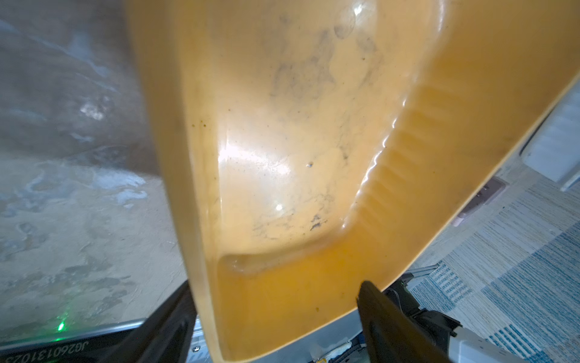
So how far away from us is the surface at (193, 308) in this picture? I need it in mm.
around 89 millimetres
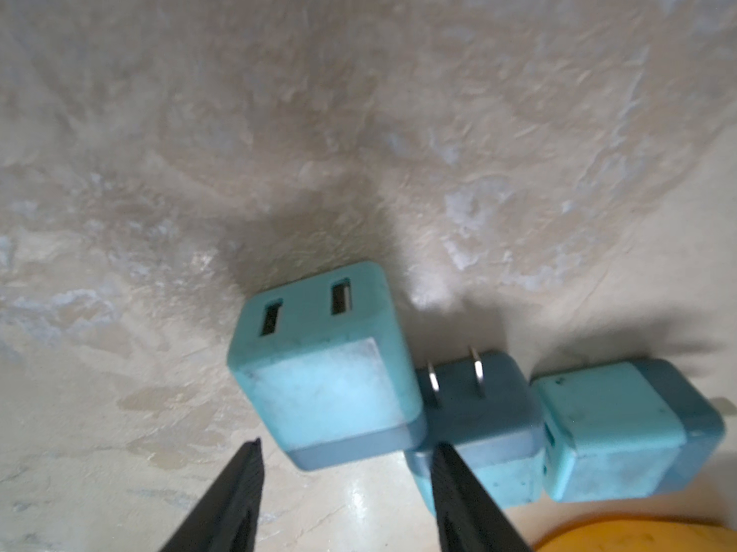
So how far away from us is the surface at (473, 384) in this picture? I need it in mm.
around 98 millimetres
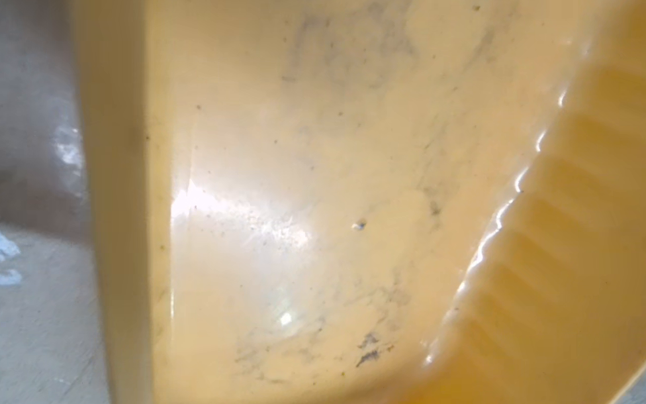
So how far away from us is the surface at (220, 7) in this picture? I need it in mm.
around 99 millimetres
